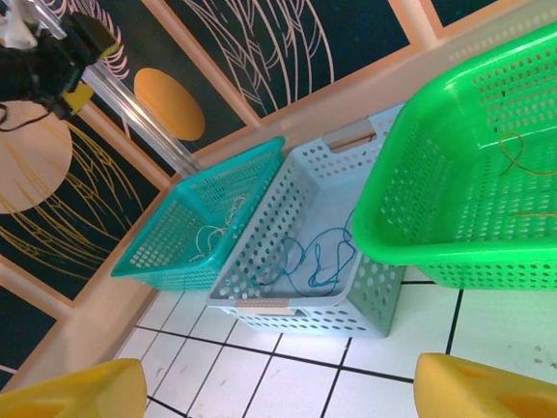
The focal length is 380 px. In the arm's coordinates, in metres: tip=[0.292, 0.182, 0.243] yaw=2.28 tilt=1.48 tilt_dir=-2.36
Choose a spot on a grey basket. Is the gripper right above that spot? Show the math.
Grey basket: at (375, 299)
Spot straight below the gripper: below the picture
Error right in the picture: about -0.023 m
Error up in the picture: about 0.203 m
Picture right, in the arm's axes = (cos(yaw), sin(yaw)) = (cos(2.28), sin(2.28)) = (-0.651, 0.759)
Picture up, in the arm's axes = (-sin(yaw), cos(yaw)) = (-0.759, -0.651)
Move = error right * picture right + error up * picture up = -0.023 * (-0.651, 0.759) + 0.203 * (-0.759, -0.651) = (-0.139, -0.150) m
Goal = tip + move = (0.292, 0.182) + (-0.139, -0.150) = (0.153, 0.032) m
Length of the move = sqrt((-0.139)^2 + (-0.150)^2) = 0.205 m
Lined up (within 0.02 m)? 0.205 >= 0.02, so no
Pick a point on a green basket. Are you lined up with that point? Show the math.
Green basket: at (463, 261)
Spot straight below the gripper: below the picture
Error right in the picture: about 0.056 m
Error up in the picture: about 0.144 m
Picture right, in the arm's axes = (cos(yaw), sin(yaw)) = (cos(2.28), sin(2.28)) = (-0.651, 0.759)
Picture up, in the arm's axes = (-sin(yaw), cos(yaw)) = (-0.759, -0.651)
Move = error right * picture right + error up * picture up = 0.056 * (-0.651, 0.759) + 0.144 * (-0.759, -0.651) = (-0.146, -0.051) m
Goal = tip + move = (0.292, 0.182) + (-0.146, -0.051) = (0.146, 0.131) m
Length of the move = sqrt((-0.146)^2 + (-0.051)^2) = 0.155 m
Lined up (within 0.02 m)? 0.155 >= 0.02, so no
